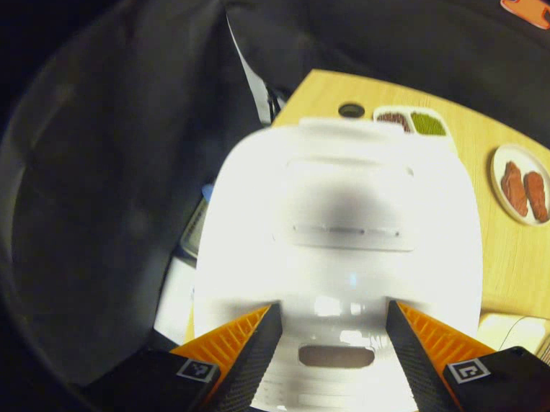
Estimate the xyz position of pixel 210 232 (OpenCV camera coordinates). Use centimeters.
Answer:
(-5.4, 2.3, 18.4)

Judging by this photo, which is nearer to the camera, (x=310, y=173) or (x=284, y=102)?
(x=310, y=173)

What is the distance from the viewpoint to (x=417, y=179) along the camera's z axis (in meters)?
0.16

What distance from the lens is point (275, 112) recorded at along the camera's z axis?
1034 mm

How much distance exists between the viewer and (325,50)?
459mm

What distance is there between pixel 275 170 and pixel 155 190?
1.988 ft

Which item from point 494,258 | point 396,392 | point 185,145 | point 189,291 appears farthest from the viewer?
point 189,291

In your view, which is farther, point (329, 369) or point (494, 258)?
point (494, 258)

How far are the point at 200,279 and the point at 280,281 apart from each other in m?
0.07

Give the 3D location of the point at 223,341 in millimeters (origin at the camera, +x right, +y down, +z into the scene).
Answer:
(-31, 77, 99)

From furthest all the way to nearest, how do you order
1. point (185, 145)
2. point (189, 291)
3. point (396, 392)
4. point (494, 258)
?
point (189, 291) → point (185, 145) → point (494, 258) → point (396, 392)

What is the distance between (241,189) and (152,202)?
0.60 metres

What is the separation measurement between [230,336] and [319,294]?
7.2 cm

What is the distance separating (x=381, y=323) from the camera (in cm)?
12.8

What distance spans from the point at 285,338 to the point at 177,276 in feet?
3.00

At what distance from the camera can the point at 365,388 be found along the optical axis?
0.11 m

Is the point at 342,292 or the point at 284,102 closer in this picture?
the point at 342,292

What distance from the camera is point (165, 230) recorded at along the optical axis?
2.587 ft

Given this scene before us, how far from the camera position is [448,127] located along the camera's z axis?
0.35 metres

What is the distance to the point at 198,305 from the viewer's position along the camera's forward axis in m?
0.16

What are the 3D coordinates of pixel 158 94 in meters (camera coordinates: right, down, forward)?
(-0.344, -0.342, 0.510)

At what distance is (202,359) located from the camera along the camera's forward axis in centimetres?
8.0

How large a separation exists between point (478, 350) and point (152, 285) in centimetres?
96.8
